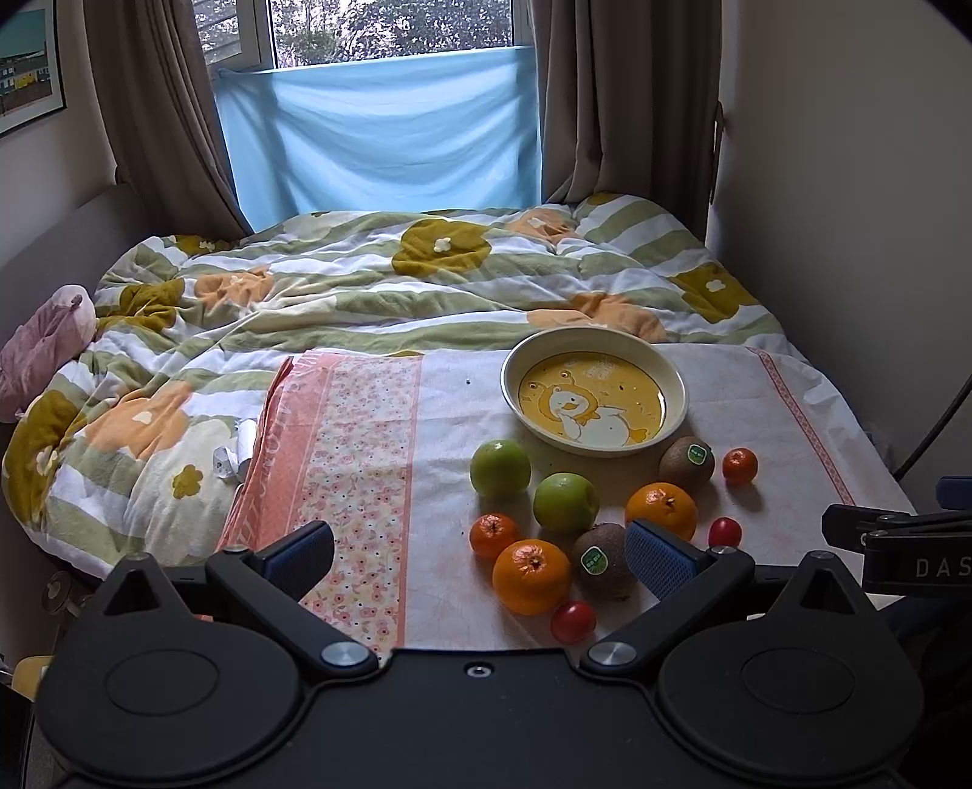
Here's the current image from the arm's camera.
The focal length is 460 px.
**In image coordinates, must the green apple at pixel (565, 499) move up or down to reach the cream bowl at pixel (548, 343)? Answer in JSON.**
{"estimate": "up"}

**Destination is the cream bowl at pixel (548, 343). Moving the green apple there: closer to the camera or farther from the camera? Answer in JSON.**
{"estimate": "farther"}

**Quick check: is the green apple less than 3.1 cm wide? Answer in JSON.**
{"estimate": false}

